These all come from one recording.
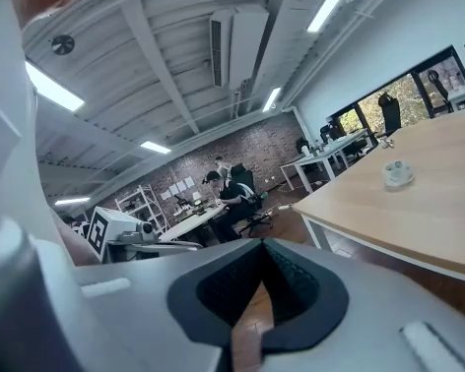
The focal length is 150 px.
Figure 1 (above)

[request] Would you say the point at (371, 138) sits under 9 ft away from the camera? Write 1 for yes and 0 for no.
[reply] 1
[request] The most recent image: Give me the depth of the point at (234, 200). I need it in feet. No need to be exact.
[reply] 7 ft
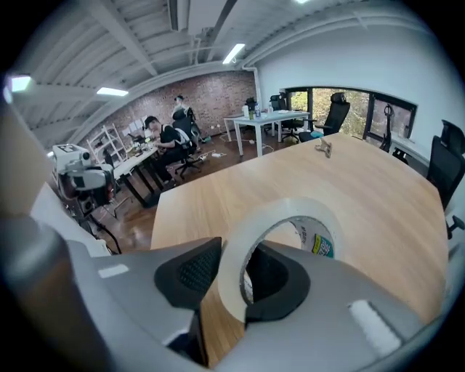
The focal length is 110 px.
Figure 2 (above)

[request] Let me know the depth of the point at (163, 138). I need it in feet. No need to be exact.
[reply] 5 ft
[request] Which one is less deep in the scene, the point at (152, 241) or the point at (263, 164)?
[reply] the point at (152, 241)
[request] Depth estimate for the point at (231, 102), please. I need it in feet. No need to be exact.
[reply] 12 ft
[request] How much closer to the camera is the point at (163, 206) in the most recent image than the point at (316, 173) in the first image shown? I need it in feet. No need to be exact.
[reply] 11 ft
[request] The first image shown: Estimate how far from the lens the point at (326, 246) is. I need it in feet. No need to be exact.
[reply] 2 ft
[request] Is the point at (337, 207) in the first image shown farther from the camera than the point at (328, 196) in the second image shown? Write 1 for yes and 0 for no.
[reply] 1
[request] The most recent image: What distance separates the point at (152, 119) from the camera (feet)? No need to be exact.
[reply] 4 ft
